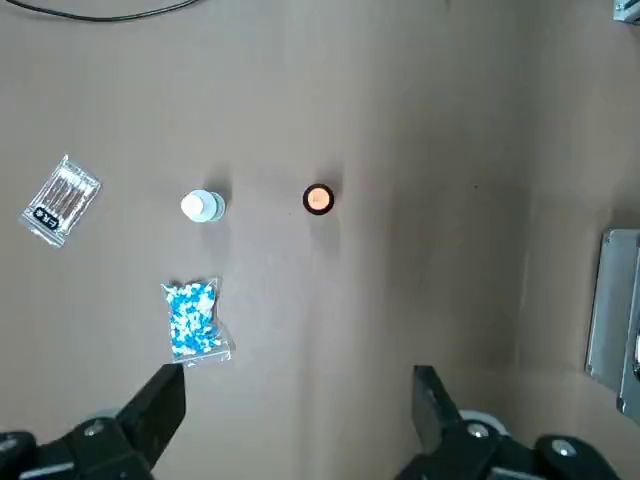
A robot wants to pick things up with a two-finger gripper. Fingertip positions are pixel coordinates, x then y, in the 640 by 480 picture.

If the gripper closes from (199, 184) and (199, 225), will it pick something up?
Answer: Yes

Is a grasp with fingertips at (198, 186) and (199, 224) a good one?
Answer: Yes

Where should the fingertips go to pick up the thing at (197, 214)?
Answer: [[200, 227], [203, 183]]

